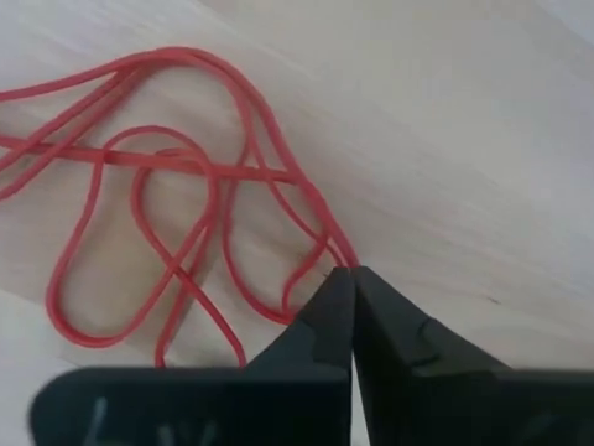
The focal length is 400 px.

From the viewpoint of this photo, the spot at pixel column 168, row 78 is 0.11 m away.
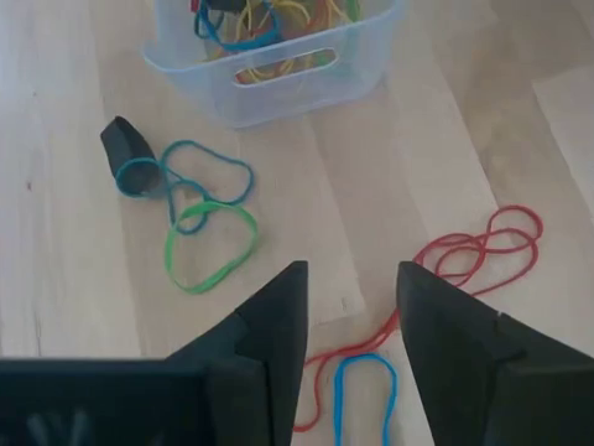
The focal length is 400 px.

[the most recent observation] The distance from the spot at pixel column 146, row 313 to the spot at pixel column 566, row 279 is 0.25 m.
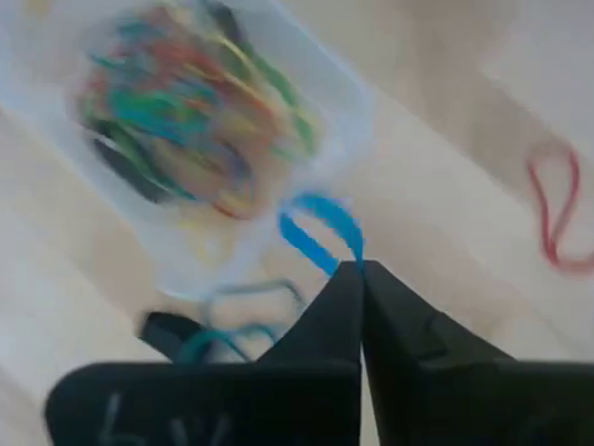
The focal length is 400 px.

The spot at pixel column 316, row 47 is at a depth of 0.27 m.
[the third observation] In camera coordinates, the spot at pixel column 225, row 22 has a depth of 0.27 m.
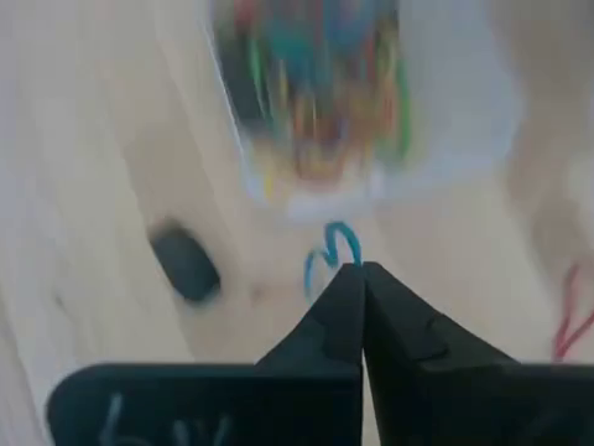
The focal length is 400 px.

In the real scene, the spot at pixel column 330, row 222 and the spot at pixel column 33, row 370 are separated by 0.20 m, point to point.
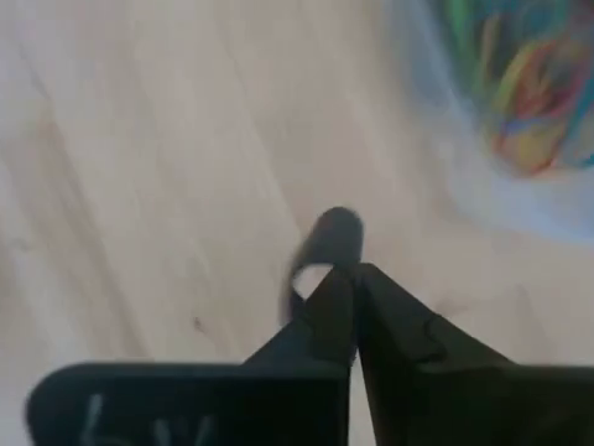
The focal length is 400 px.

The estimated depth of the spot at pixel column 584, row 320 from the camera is 0.19 m.
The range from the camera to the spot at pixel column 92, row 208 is 0.20 m.
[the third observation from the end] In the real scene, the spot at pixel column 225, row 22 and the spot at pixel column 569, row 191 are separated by 0.25 m, point to point.
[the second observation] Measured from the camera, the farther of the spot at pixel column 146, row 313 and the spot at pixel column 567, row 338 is the spot at pixel column 146, row 313.
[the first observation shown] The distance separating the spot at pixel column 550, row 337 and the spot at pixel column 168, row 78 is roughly 0.14 m.
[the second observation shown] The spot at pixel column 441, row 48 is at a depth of 0.27 m.
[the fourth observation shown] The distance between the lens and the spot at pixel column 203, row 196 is 0.26 m.
